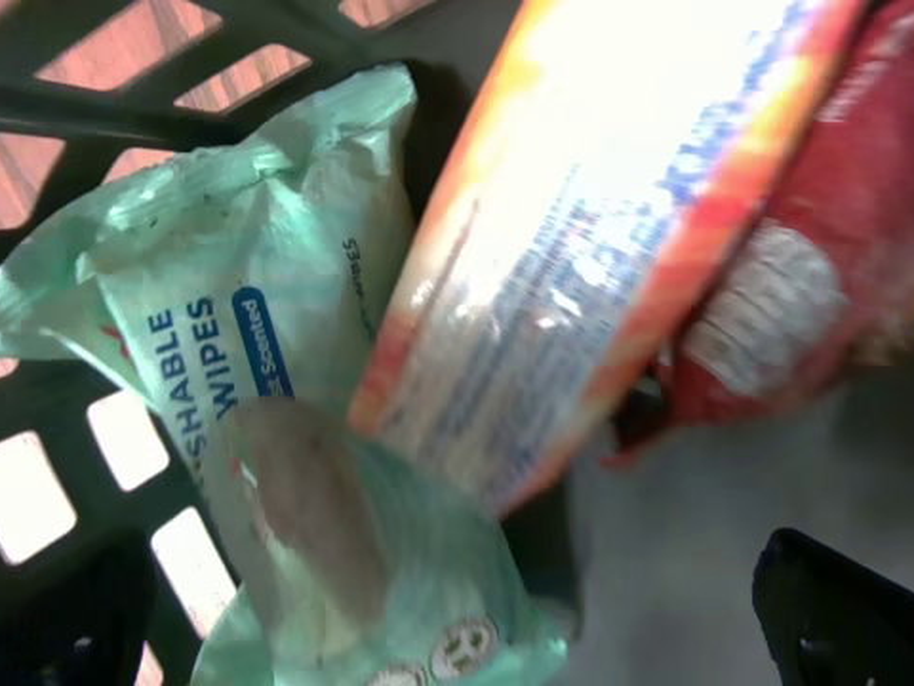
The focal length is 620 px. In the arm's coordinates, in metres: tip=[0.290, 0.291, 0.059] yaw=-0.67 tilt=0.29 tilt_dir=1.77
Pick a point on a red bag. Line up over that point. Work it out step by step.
Red bag: at (905, 210)
Where the gripper would land: (464, 518)
Offset right in the image: about 0.055 m
Offset up in the image: about 0.054 m
Image right, in the arm's axes = (cos(yaw), sin(yaw)) = (cos(-0.67), sin(-0.67)) = (0.784, -0.621)
Image up, in the arm's axes = (-sin(yaw), cos(yaw)) = (0.621, 0.784)
Move = offset right * image right + offset up * image up = 0.055 * (0.784, -0.621) + 0.054 * (0.621, 0.784) = (0.077, 0.008) m
Goal = tip + move = (0.290, 0.291) + (0.077, 0.008) = (0.367, 0.299) m
Distance to move = sqrt(0.077^2 + 0.008^2) = 0.077 m
Lined up before the move (within 0.02 m)? 0.077 >= 0.02, so no
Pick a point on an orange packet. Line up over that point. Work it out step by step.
Orange packet: at (602, 227)
Where the gripper would land: (464, 518)
Offset right in the image: about 0.020 m
Offset up in the image: about 0.053 m
Image right, in the arm's axes = (cos(yaw), sin(yaw)) = (cos(-0.67), sin(-0.67)) = (0.784, -0.621)
Image up, in the arm's axes = (-sin(yaw), cos(yaw)) = (0.621, 0.784)
Move = offset right * image right + offset up * image up = 0.020 * (0.784, -0.621) + 0.053 * (0.621, 0.784) = (0.049, 0.029) m
Goal = tip + move = (0.290, 0.291) + (0.049, 0.029) = (0.339, 0.320) m
Distance to move = sqrt(0.049^2 + 0.029^2) = 0.057 m
Lined up before the move (within 0.02 m)? 0.057 >= 0.02, so no
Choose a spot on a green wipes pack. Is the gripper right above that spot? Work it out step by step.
Green wipes pack: at (296, 399)
Where the gripper would land: (464, 518)
Offset right in the image: about -0.024 m
Offset up in the image: about 0.024 m
Image right, in the arm's axes = (cos(yaw), sin(yaw)) = (cos(-0.67), sin(-0.67)) = (0.784, -0.621)
Image up, in the arm's axes = (-sin(yaw), cos(yaw)) = (0.621, 0.784)
Move = offset right * image right + offset up * image up = -0.024 * (0.784, -0.621) + 0.024 * (0.621, 0.784) = (-0.004, 0.034) m
Goal = tip + move = (0.290, 0.291) + (-0.004, 0.034) = (0.286, 0.325) m
Distance to move = sqrt((-0.004)^2 + 0.034^2) = 0.034 m
Lined up (within 0.02 m)? 0.034 >= 0.02, so no
